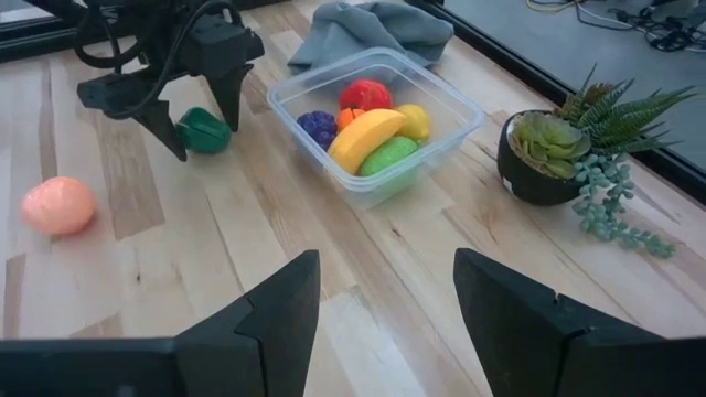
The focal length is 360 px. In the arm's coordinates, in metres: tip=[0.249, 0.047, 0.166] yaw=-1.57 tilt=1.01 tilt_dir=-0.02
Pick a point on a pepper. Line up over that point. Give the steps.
Pepper: pixel (204, 131)
Spot straight below the gripper: (361, 383)
Gap right in the image: about -0.167 m
Gap up in the image: about 0.239 m
Image right, in the arm's axes = (cos(yaw), sin(yaw)) = (cos(-1.57), sin(-1.57)) = (0.001, -1.000)
Image up, in the arm's axes = (-sin(yaw), cos(yaw)) = (1.000, 0.001)
Move = gap right * image right + gap up * image up = -0.167 * (0.001, -1.000) + 0.239 * (1.000, 0.001) = (0.239, 0.167) m
Target = tip + move = (0.249, 0.047) + (0.239, 0.167) = (0.488, 0.214) m
Length of the move = sqrt(0.239^2 + 0.167^2) = 0.292 m
Lined up before the move (within 0.02 m)? 0.292 >= 0.02, so no
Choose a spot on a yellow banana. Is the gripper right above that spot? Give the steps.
Yellow banana: pixel (370, 132)
Spot straight below the gripper: (361, 383)
Gap right in the image: about 0.008 m
Gap up in the image: about 0.200 m
Image right, in the arm's axes = (cos(yaw), sin(yaw)) = (cos(-1.57), sin(-1.57)) = (0.001, -1.000)
Image up, in the arm's axes = (-sin(yaw), cos(yaw)) = (1.000, 0.001)
Move = gap right * image right + gap up * image up = 0.008 * (0.001, -1.000) + 0.200 * (1.000, 0.001) = (0.200, -0.008) m
Target = tip + move = (0.249, 0.047) + (0.200, -0.008) = (0.449, 0.039) m
Length of the move = sqrt(0.200^2 + (-0.008)^2) = 0.200 m
Lined up (within 0.02 m)? 0.200 >= 0.02, so no
